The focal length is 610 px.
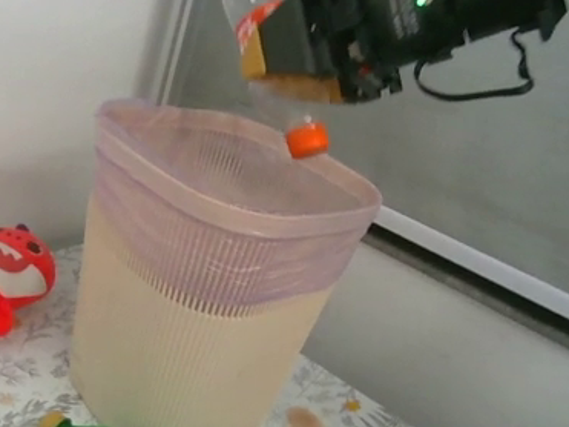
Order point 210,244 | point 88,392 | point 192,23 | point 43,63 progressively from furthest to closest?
1. point 192,23
2. point 43,63
3. point 88,392
4. point 210,244

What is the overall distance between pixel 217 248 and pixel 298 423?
0.341 m

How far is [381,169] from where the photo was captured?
34.86 inches

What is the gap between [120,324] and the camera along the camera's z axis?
1.809 feet

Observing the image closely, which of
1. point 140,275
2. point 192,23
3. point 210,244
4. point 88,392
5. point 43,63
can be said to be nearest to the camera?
point 210,244

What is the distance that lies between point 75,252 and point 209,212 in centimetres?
51.2

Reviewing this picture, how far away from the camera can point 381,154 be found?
2.891ft

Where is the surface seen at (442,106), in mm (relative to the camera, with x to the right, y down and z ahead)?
(202, -137, 830)

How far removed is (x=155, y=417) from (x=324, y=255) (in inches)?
8.85

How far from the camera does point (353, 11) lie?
42.1cm

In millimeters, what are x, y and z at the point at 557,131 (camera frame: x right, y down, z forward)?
(321, -96, 775)

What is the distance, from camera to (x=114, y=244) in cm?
53.9

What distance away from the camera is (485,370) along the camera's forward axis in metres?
0.882

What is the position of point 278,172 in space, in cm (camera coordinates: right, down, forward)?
(-0.9, -4.6, 70.9)

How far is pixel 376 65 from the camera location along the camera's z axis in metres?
0.441

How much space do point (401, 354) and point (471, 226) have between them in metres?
0.229

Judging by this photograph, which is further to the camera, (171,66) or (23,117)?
(171,66)

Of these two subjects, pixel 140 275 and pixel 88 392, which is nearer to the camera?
pixel 140 275

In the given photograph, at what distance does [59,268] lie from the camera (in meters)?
0.844

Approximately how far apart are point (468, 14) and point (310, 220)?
182 millimetres

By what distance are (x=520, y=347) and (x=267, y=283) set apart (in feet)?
1.623

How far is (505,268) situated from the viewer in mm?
821
